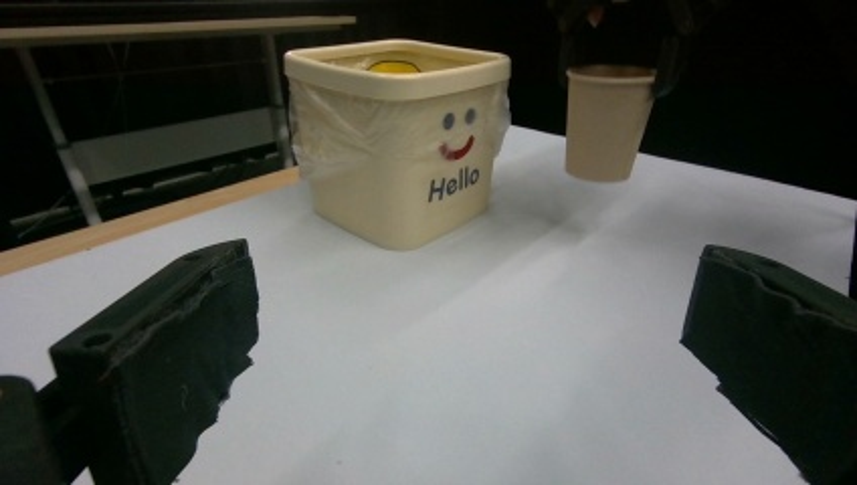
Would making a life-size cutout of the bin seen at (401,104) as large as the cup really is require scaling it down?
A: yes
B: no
A
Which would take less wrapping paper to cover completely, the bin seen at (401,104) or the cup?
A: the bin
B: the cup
B
